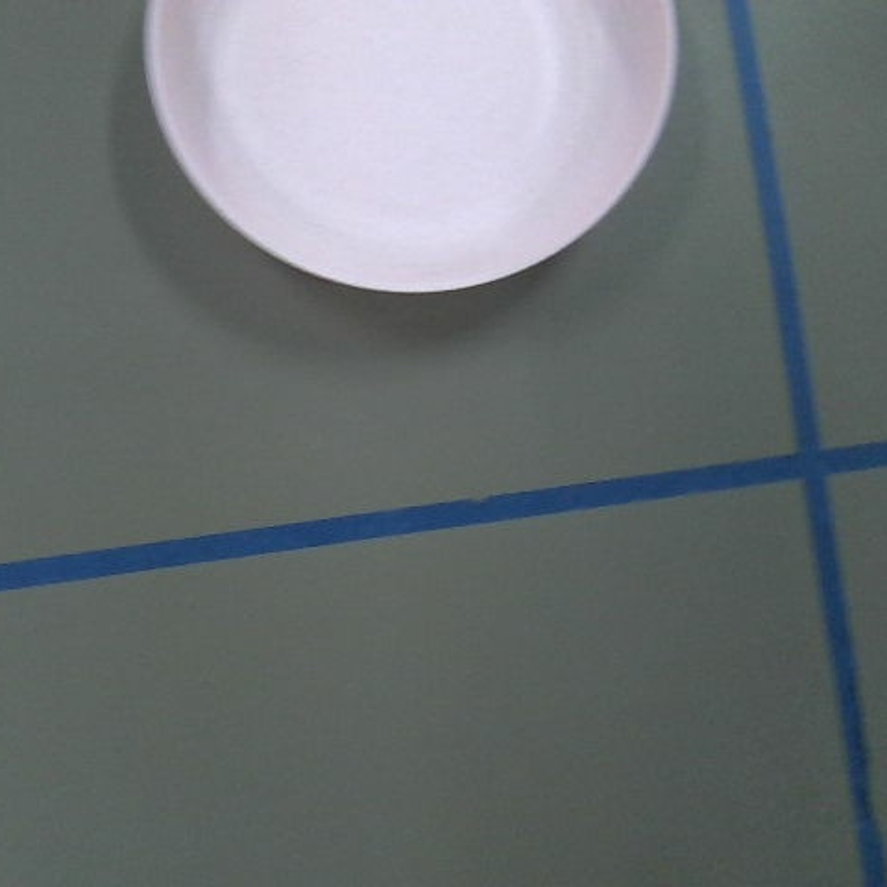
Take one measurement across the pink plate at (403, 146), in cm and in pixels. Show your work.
Real span ≈ 18.1 cm
Opposite edges: (170, 145), (653, 145)
Span in pixels = 653 − 170 = 483 px
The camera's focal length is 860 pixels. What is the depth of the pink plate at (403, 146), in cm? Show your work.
Depth = focal length × real span ÷ span in pixels = 860 × 18.1 ÷ 483 = 32.2 cm
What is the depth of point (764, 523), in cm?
34.0
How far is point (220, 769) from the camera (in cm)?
31.9
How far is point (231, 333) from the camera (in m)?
0.336
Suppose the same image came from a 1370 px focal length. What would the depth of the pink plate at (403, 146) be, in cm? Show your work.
Depth = focal length × real span ÷ span in pixels = 1370 × 18.1 ÷ 483 = 51.3 cm
